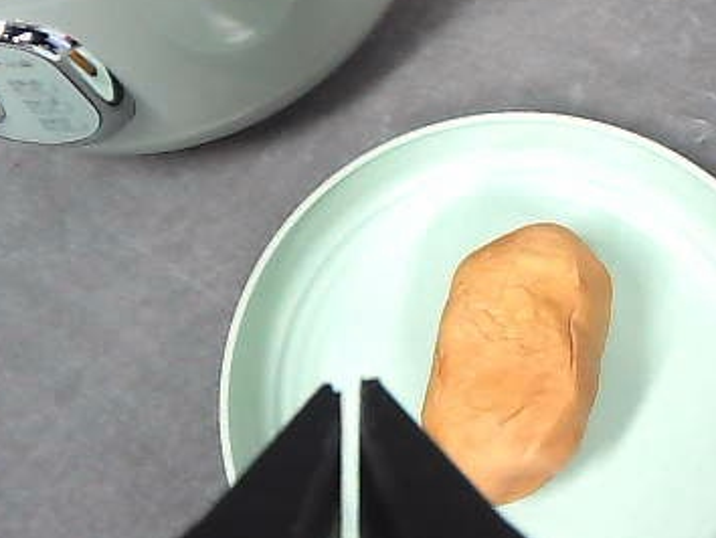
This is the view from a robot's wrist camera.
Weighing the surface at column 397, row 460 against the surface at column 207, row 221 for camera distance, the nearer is the surface at column 397, row 460.
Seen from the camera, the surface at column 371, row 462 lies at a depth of 10.3 centimeters.
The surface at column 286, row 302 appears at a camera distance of 34.8 centimeters.
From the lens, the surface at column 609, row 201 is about 34.0 centimeters away.
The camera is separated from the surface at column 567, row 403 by 27.2 centimeters.
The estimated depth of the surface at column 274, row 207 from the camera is 38.0 centimeters.
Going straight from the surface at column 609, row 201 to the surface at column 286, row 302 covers 12.7 centimeters.
